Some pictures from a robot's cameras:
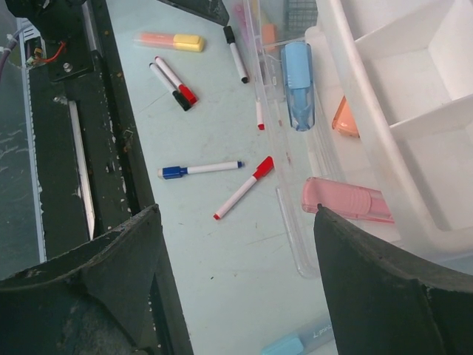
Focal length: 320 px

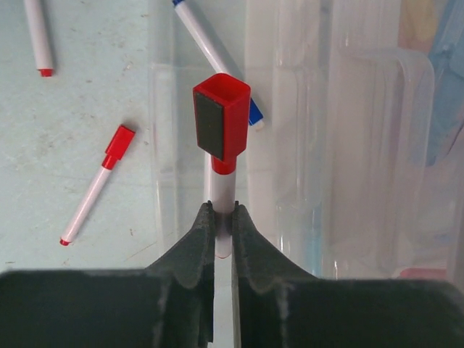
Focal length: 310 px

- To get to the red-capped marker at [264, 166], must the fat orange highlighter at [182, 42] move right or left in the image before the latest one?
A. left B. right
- B
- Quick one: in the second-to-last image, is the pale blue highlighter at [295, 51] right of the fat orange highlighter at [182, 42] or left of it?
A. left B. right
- B
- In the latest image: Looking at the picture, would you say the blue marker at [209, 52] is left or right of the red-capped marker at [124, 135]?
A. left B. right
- B
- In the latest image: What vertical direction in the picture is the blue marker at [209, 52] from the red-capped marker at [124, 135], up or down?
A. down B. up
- B
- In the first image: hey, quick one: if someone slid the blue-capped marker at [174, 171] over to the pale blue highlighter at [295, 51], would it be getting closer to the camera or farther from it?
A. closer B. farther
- A
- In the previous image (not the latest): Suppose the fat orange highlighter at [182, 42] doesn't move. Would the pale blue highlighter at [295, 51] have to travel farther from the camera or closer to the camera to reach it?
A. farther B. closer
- A
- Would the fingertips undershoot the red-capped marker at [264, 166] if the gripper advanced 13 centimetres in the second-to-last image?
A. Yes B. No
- A
